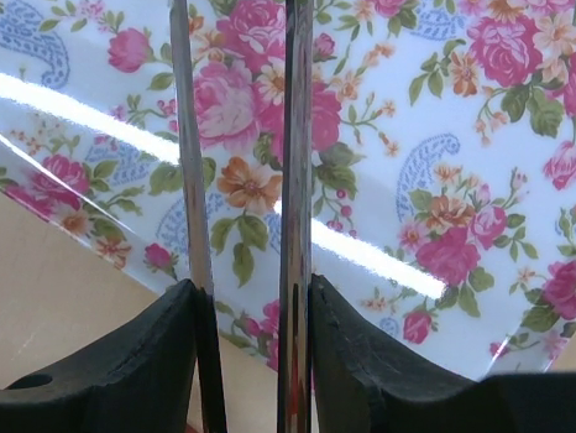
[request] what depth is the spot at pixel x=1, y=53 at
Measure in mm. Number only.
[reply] 168
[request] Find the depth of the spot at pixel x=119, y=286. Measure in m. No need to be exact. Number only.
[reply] 0.18
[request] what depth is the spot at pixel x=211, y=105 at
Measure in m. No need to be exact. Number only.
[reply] 0.18
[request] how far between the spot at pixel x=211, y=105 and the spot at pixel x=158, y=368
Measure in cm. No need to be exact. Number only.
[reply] 11
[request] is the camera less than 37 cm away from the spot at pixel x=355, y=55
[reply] Yes
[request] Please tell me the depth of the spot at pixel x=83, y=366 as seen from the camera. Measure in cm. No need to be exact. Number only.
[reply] 8
